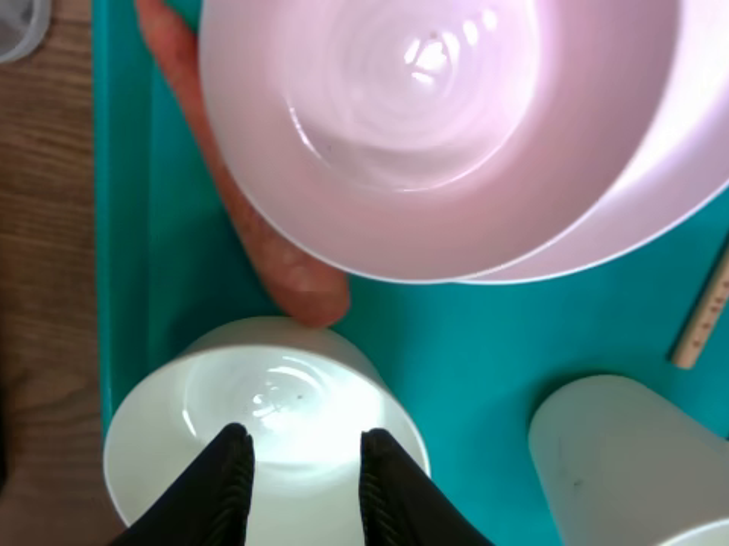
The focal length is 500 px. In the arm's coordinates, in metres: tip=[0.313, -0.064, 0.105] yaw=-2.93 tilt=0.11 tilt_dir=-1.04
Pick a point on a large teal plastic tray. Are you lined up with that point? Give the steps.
Large teal plastic tray: pixel (474, 348)
Going straight down, the gripper lands at: (314, 292)
Gap right in the image ≈ 0.067 m
Gap up in the image ≈ -0.035 m
Image right, in the arm's axes = (cos(yaw), sin(yaw)) = (cos(-2.93), sin(-2.93)) = (-0.978, -0.210)
Image up, in the arm's axes = (-sin(yaw), cos(yaw)) = (0.210, -0.978)
Move = gap right × image right + gap up × image up = 0.067 × (-0.978, -0.210) + (-0.035) × (0.210, -0.978) = (-0.073, 0.020) m
New position = tip + move = (0.313, -0.064) + (-0.073, 0.020) = (0.240, -0.044) m
Length of the move = √((-0.073)² + 0.020²) = 0.076 m
Lined up (within 0.02 m)? 0.076 ≥ 0.02, so no
